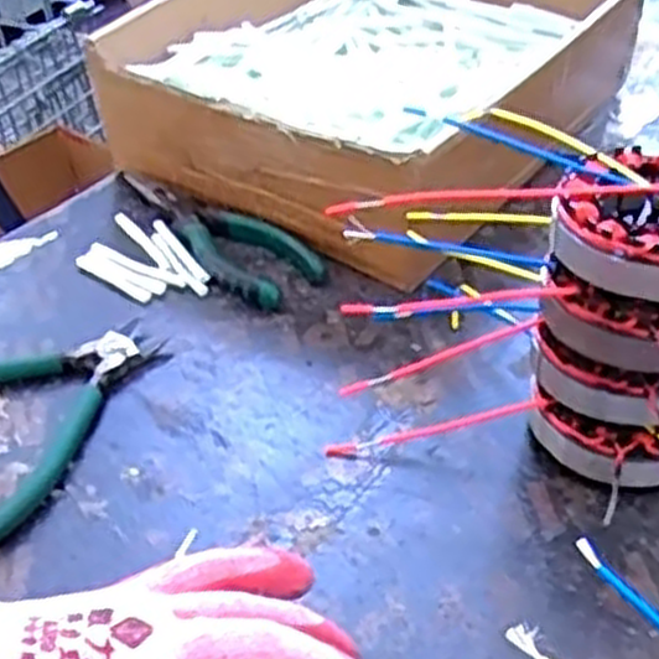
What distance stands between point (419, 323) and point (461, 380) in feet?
0.159

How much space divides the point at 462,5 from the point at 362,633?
53.4 cm

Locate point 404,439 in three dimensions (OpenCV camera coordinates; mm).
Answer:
(36, 53, 469)

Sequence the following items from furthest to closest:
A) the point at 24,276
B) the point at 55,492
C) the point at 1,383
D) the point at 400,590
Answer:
the point at 24,276, the point at 1,383, the point at 55,492, the point at 400,590

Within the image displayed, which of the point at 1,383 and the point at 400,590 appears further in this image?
the point at 1,383

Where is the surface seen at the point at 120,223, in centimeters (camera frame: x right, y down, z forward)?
(-12.5, -6.3, 60.6)

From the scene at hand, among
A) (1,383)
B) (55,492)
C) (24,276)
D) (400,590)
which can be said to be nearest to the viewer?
(400,590)

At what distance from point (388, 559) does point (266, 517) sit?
58 millimetres

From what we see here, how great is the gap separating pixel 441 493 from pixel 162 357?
16.9cm

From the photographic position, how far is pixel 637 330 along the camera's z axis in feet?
1.258

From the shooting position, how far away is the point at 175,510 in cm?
44.2

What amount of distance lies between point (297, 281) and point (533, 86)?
0.178 metres

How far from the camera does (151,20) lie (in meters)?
0.642

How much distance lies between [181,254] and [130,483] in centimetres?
17.3

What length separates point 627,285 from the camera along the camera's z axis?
380 millimetres

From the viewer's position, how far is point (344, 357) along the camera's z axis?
1.703 ft

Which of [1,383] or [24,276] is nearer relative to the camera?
[1,383]

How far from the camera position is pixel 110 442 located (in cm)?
47.8

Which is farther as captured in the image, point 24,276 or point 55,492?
point 24,276

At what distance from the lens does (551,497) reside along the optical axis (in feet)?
1.453

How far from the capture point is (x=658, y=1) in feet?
2.768

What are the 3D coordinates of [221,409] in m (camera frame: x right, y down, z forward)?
(-0.053, 0.040, 0.490)

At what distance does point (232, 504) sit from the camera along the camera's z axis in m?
0.447
